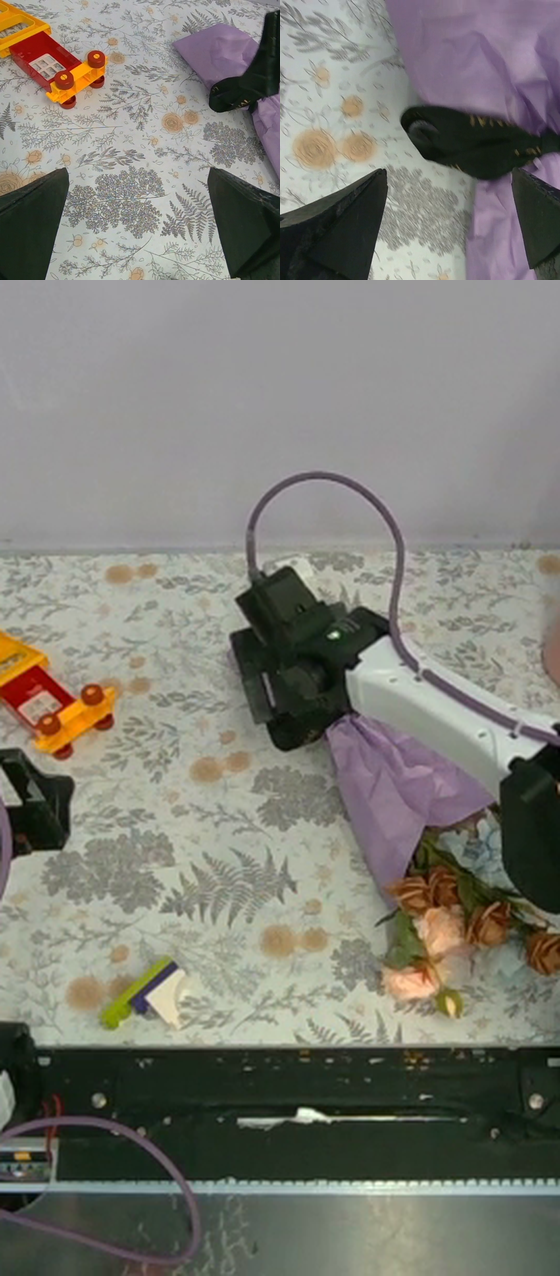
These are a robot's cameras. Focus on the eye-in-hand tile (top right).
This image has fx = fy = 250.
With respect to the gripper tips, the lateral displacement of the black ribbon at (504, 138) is 4 centimetres to the right.
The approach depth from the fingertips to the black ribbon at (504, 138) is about 4 centimetres.
